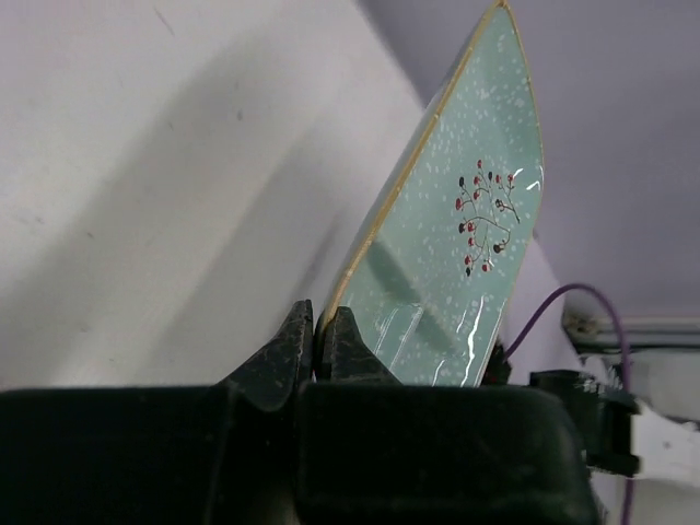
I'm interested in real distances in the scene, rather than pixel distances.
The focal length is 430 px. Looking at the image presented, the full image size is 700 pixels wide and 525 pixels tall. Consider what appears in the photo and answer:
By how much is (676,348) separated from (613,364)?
0.351 ft

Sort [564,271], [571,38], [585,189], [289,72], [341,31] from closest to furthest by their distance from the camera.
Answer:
[289,72] → [341,31] → [571,38] → [585,189] → [564,271]

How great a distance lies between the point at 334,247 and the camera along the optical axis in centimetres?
33.5

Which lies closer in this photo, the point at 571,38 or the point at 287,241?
the point at 287,241

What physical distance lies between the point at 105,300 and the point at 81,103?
0.337ft

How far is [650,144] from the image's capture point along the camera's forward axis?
445mm

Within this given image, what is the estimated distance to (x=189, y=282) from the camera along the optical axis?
253 millimetres

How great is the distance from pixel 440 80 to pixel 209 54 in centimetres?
28.8

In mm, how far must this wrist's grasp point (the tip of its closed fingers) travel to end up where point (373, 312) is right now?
36

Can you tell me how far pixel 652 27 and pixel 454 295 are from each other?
33.7 centimetres

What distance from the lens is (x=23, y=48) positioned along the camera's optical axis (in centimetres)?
20.4

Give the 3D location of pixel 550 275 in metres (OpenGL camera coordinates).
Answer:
(0.318, -0.013, -0.650)

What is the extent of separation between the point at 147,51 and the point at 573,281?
25.06 inches

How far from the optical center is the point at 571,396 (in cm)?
34.3

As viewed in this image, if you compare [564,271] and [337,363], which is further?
[564,271]

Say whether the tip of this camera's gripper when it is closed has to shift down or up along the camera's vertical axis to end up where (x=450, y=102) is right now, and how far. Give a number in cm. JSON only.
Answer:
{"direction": "up", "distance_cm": 9.5}

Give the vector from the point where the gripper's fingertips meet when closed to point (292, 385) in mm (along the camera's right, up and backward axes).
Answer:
(-4, -5, 71)

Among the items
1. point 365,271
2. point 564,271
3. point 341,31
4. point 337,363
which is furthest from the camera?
point 564,271

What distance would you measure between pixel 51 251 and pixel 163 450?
0.216 metres

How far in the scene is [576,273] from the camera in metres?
0.636

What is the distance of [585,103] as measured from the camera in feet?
1.435

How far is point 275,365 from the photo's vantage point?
0.090 metres

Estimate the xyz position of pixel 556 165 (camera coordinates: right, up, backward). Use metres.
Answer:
(0.255, 0.120, -0.507)

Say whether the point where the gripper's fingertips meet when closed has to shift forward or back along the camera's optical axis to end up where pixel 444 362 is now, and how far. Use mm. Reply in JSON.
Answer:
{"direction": "forward", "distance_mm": 67}

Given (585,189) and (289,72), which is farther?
(585,189)

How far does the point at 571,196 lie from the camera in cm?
53.4

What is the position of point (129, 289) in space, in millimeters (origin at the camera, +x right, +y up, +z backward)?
(-114, -12, -229)
